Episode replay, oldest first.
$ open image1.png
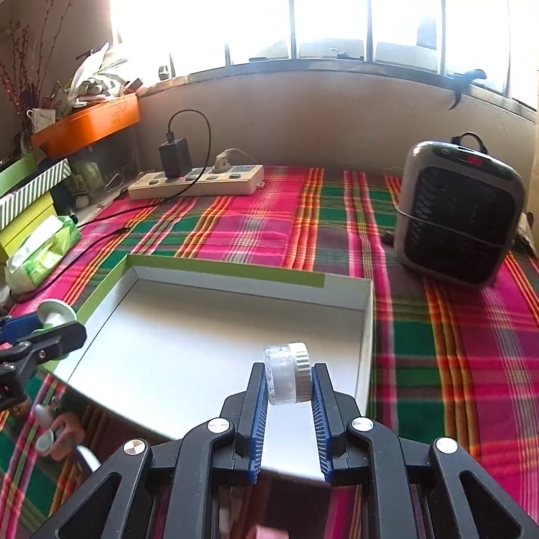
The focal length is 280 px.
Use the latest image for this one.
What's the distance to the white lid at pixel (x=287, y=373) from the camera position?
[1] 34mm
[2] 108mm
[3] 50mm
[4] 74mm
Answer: 2
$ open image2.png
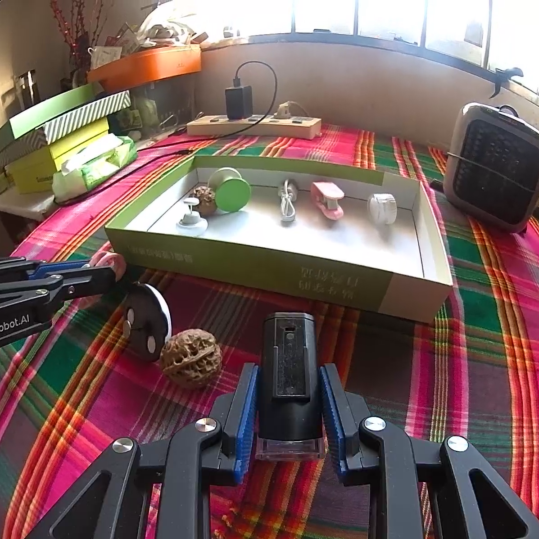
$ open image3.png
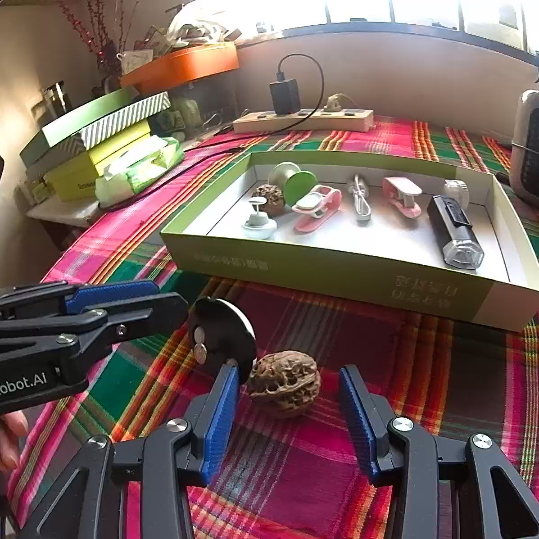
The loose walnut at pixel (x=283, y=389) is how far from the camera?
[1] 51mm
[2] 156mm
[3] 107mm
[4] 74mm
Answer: 3
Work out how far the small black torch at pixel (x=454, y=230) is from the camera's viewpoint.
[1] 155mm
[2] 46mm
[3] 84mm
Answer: 1
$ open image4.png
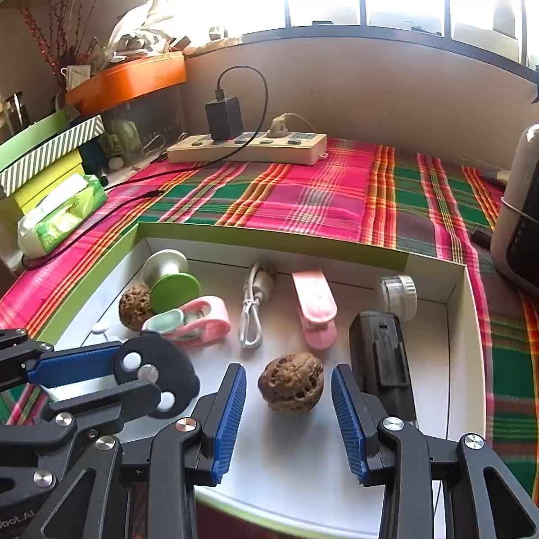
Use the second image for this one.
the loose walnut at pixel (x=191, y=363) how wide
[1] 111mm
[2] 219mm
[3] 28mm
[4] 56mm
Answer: 3
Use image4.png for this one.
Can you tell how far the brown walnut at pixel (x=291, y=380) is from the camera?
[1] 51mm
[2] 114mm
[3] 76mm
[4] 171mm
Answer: 2
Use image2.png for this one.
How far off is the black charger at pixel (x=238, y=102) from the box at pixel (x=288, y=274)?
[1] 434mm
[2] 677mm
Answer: 1
